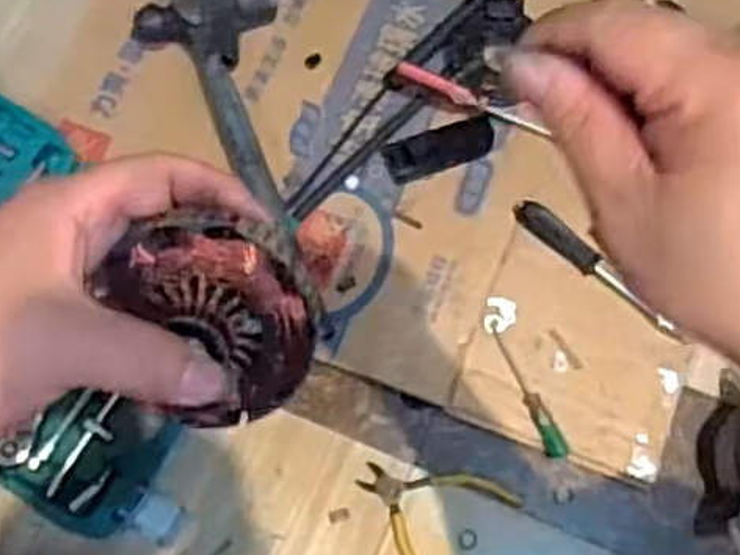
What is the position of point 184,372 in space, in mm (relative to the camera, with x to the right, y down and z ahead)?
(-58, 30, 314)

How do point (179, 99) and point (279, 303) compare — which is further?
point (179, 99)

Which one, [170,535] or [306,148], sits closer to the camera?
[170,535]

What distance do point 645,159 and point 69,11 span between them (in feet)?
2.473

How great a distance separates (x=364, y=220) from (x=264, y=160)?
9.8 centimetres

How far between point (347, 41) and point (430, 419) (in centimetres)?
34.9

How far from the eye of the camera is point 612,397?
803 mm

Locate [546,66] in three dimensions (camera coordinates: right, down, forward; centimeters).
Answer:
(5.2, -6.2, 29.2)

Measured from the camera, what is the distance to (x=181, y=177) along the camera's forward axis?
33.9cm

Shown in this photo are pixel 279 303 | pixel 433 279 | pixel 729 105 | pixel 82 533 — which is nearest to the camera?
pixel 729 105

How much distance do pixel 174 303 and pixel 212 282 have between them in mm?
15

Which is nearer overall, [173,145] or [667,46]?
[667,46]

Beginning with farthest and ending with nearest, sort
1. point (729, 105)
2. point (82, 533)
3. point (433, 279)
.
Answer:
point (433, 279) → point (82, 533) → point (729, 105)

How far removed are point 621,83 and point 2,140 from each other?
0.680m

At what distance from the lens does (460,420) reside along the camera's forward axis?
0.802m

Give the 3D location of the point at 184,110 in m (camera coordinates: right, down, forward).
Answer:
(-0.164, -0.148, 0.889)

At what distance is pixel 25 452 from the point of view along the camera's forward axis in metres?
0.762

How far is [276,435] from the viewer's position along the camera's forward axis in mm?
786

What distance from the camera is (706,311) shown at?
0.277 m

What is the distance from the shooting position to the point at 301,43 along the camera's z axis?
2.948 ft

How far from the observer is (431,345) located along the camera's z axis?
81.2 centimetres

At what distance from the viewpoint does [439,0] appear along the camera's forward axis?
0.917 metres

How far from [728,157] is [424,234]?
0.582 meters
